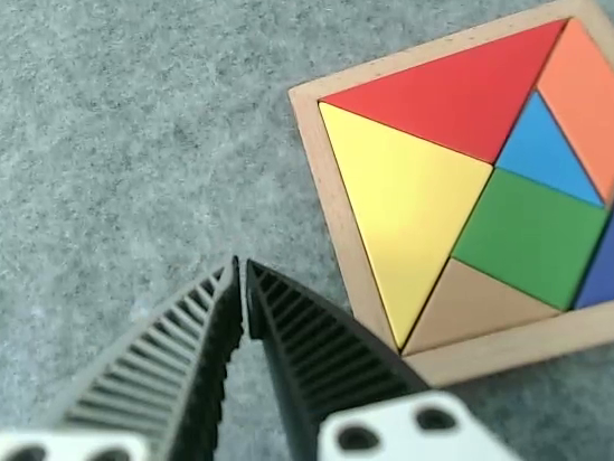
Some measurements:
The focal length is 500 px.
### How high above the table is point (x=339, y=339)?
Its height is 7.4 cm.

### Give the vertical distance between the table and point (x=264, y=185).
Its height is 0.0 cm.

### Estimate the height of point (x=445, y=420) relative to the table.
Its height is 8.7 cm.

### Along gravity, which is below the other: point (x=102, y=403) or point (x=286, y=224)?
It's point (x=286, y=224).

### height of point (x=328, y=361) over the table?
It's 7.9 cm up.

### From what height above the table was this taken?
It's 17.2 cm up.

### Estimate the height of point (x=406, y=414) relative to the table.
It's 8.9 cm up.

